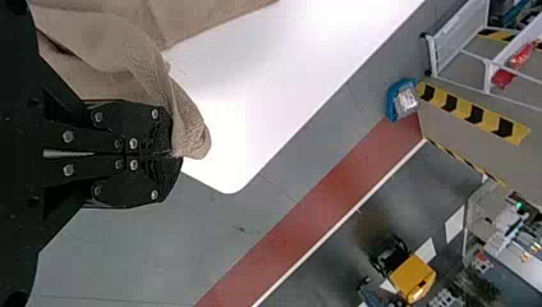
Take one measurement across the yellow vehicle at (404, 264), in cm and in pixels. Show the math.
True span ≈ 50.7 cm
Opposite edges: (390, 279), (415, 254)
Span in the image = sqrt((415 - 390)^2 + (279 - 254)^2) = 35 px
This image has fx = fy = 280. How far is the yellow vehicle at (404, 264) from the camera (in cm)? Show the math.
Distance from the camera = focal length * true span / span in the image = 280 * 50.7 / 35 = 405.6 cm
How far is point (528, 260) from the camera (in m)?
8.774
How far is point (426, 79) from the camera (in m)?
2.218
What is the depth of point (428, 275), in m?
3.847
